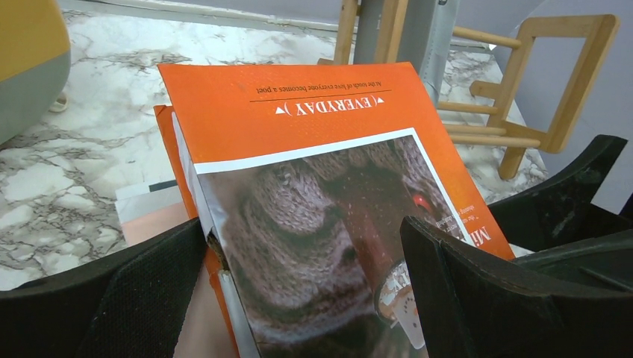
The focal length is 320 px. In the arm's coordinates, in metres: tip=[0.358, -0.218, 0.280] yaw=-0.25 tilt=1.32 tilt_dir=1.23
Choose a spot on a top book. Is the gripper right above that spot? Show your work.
Top book: at (319, 156)
Going straight down, the gripper lands at: (303, 223)
Error right in the image ≈ 0.005 m
Error up in the image ≈ 0.032 m
Image right, in the arm's axes = (cos(yaw), sin(yaw)) = (cos(-0.25), sin(-0.25)) = (0.969, -0.247)
Image up, in the arm's axes = (-sin(yaw), cos(yaw)) = (0.247, 0.969)
Move = error right * image right + error up * image up = 0.005 * (0.969, -0.247) + 0.032 * (0.247, 0.969) = (0.013, 0.030) m
New position = tip + move = (0.358, -0.218) + (0.013, 0.030) = (0.371, -0.188) m
Length of the move = sqrt(0.013^2 + 0.030^2) = 0.033 m
Lined up (within 0.02 m)? 0.033 >= 0.02, so no
